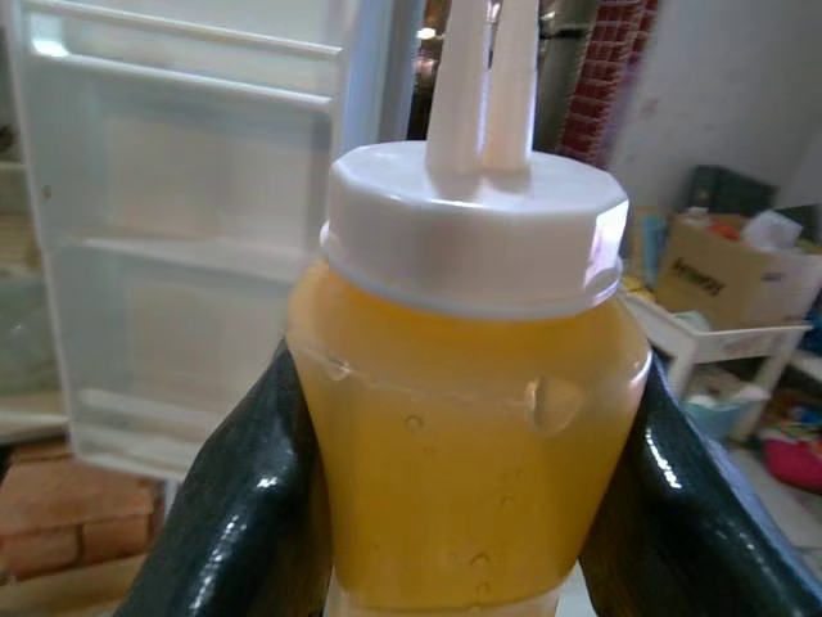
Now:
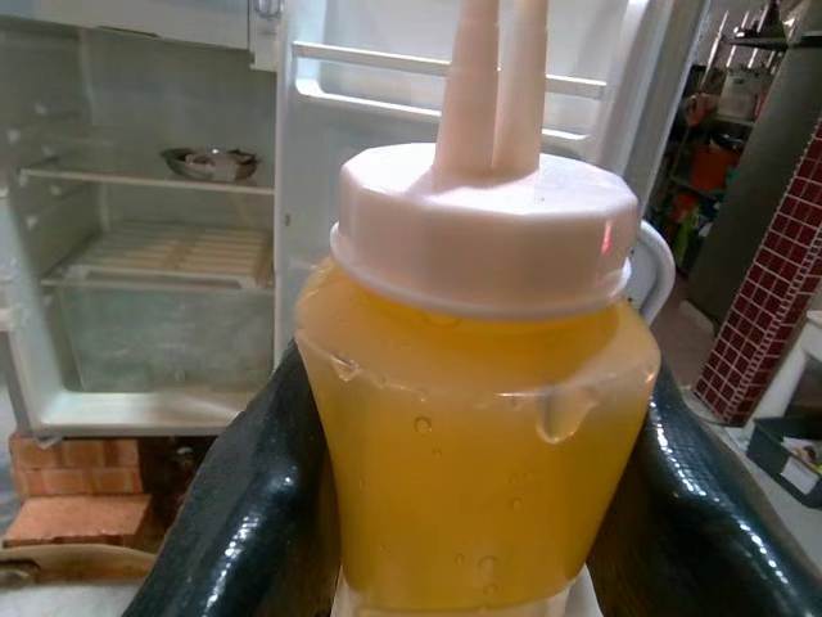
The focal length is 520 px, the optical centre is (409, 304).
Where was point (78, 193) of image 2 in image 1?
out of view
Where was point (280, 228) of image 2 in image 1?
[39, 200]
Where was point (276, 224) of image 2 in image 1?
[33, 196]
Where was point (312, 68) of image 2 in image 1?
[52, 26]
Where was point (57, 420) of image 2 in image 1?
out of view
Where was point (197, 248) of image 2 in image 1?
out of view
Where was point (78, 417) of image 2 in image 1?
out of view
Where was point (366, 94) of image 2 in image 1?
[118, 57]
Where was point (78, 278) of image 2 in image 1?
out of view
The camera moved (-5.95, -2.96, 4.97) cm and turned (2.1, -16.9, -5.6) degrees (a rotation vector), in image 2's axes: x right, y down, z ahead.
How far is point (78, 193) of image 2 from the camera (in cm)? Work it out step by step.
In image 1: out of view, so can't triangulate
Estimated depth: about 92.4 cm
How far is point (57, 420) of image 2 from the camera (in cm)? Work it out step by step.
In image 1: out of view, so can't triangulate
Estimated depth: about 85.3 cm
